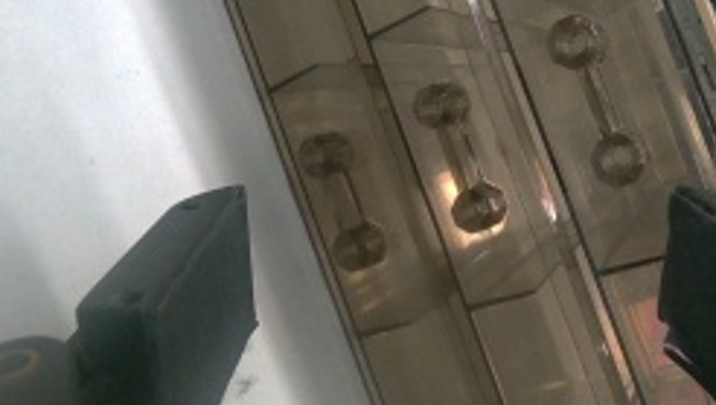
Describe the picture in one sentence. Two dark gripper fingers are over a white surface and a brownish see-through plastic object with clear, dumbbell-shaped handles.
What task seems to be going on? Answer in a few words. Possibly reaching for a clear handle
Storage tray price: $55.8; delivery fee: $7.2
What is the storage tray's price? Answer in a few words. $55.8
What's the camera depth reading for the spot at 132,112 in cm? Format: JSON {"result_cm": 14}
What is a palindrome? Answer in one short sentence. A palindrome is a word or phrase that reads the same forwards and backwards.
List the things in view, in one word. Handles
Report the depth value at the point @ 461,152. I need it in cm. Format: JSON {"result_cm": 15}
